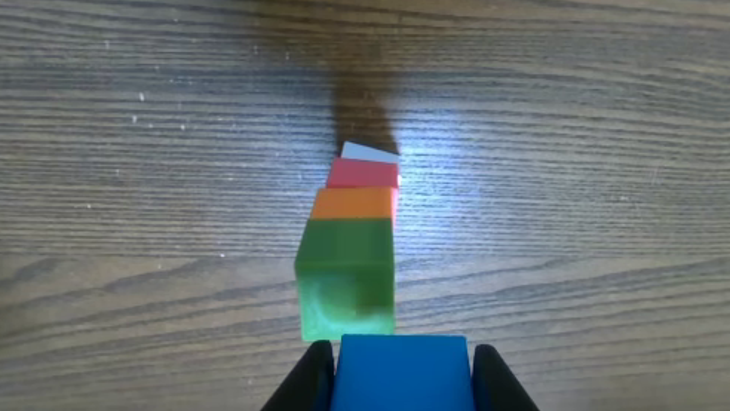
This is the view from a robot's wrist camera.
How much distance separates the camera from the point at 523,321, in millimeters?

around 256 mm

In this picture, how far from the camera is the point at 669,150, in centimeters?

around 21.5 cm

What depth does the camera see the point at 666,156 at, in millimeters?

around 216 mm

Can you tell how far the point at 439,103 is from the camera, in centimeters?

around 21.1 cm

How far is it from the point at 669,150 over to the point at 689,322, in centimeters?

around 10.5 cm

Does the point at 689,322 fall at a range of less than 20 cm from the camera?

no

